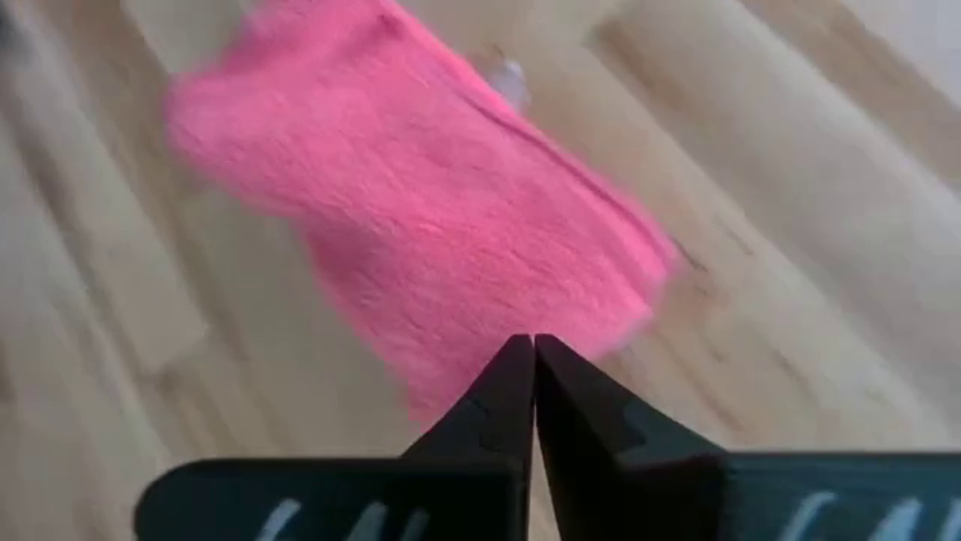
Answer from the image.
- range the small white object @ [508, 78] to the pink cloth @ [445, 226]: 0.058 m
